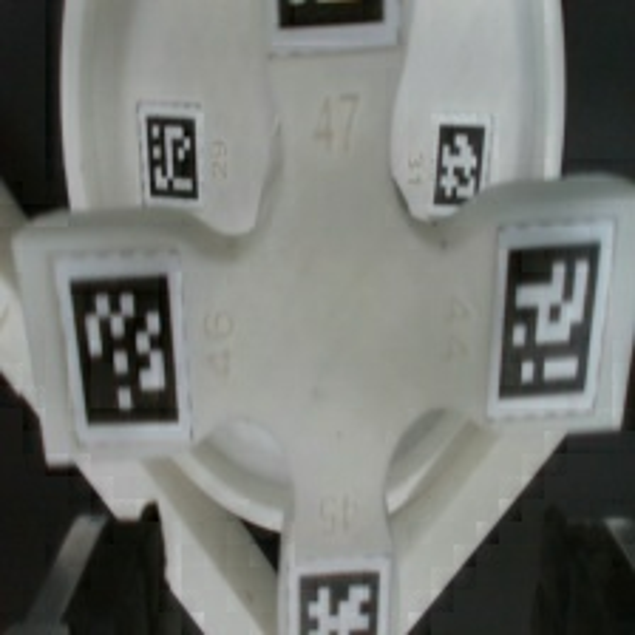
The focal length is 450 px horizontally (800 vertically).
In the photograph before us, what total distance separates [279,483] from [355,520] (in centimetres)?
12.7

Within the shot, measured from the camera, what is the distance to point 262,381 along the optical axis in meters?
0.097

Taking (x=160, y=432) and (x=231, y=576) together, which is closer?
(x=160, y=432)

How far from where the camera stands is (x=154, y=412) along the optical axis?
0.321ft

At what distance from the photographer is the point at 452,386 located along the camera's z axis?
100mm

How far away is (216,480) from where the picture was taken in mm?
215

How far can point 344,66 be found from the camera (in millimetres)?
85

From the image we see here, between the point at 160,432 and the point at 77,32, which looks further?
the point at 77,32

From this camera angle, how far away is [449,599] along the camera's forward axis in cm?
25.6

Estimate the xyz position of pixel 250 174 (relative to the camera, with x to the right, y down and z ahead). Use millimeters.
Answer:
(-31, -34, 196)

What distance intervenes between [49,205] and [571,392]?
204 mm

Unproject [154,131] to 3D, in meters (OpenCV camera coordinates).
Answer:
(-0.071, -0.043, 0.190)

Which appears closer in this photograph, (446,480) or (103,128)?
(103,128)

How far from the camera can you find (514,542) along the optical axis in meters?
0.249

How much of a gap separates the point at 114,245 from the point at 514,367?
3.39 inches

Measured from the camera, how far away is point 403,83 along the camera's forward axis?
0.191 metres

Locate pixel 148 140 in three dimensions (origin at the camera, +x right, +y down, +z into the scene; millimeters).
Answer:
(-74, -41, 191)

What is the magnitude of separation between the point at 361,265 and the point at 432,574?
0.496 ft

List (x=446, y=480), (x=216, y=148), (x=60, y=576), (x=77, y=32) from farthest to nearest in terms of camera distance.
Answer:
(x=446, y=480)
(x=216, y=148)
(x=77, y=32)
(x=60, y=576)

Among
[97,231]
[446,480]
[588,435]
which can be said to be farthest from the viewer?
[588,435]

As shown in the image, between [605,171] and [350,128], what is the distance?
173 millimetres

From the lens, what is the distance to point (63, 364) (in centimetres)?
9.5

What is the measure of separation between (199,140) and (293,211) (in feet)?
0.381
